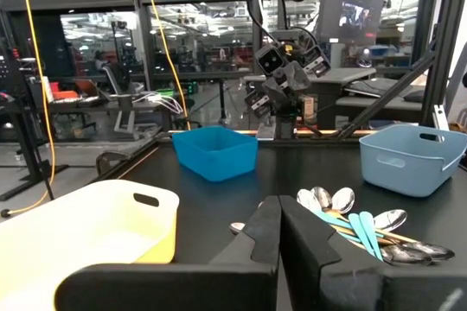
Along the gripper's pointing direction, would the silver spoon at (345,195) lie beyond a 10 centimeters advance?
Yep.
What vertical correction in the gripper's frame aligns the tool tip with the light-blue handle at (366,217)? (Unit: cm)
Down 14.7 centimeters.
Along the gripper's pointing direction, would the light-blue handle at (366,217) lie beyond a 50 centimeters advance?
Nope.
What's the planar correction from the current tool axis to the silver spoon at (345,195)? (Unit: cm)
Right 13.7 centimeters and down 14.8 centimeters.
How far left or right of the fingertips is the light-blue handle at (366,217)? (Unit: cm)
Right 14.4 centimeters.
